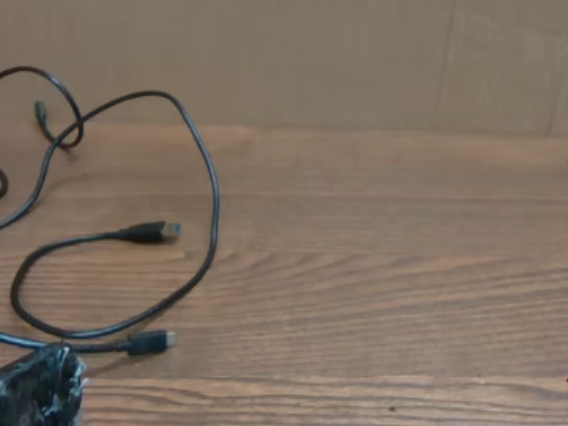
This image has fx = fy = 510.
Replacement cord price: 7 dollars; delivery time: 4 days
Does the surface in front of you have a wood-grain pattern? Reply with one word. Yes
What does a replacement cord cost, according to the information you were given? A replacement cord costs 7 dollars.
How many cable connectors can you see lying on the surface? Three connectors
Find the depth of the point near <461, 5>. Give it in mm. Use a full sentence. The distance from the camera to the point near <461, 5> is 540 mm.
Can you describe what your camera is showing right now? I see a brown wood-grain surface with black cables looped across its left side. A plain tan surface stands along the back, and a dark, shiny object pokes in at the lower left corner. The right side of the wooden surface is mostly clear.
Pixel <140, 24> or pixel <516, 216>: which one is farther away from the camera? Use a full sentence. Ranking pixel <140, 24> and pixel <516, 216> by depth, the farther comes out as pixel <140, 24>.
